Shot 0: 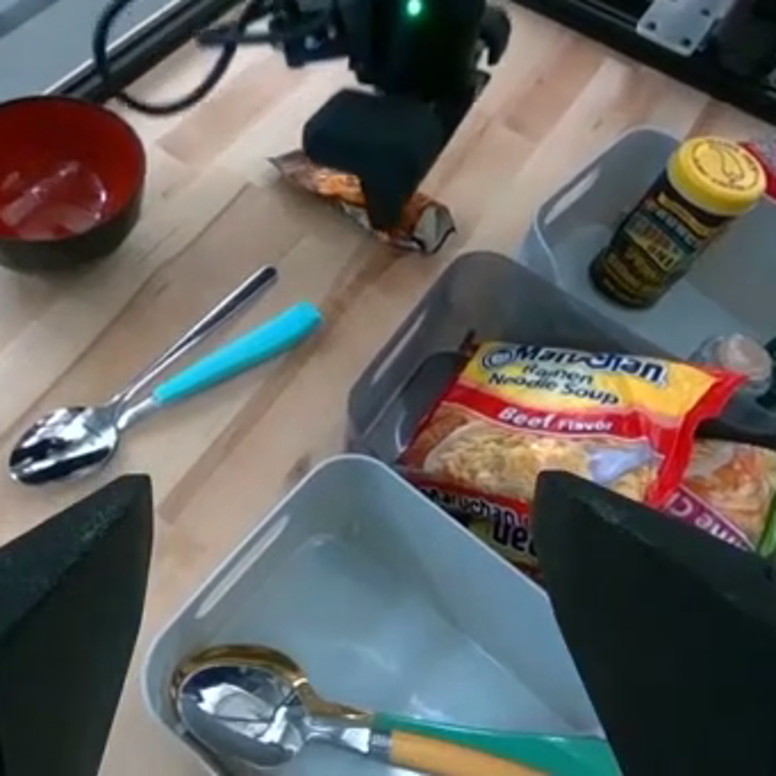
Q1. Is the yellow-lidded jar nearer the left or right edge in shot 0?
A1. right

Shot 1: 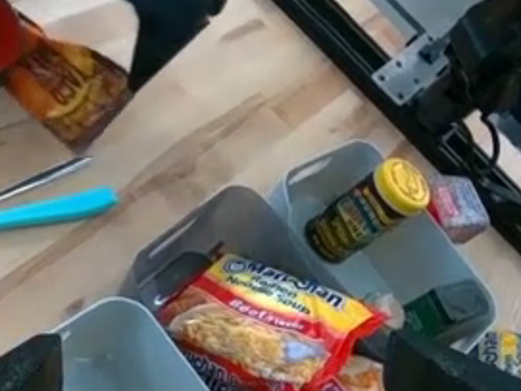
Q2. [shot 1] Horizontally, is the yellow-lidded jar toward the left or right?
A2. right

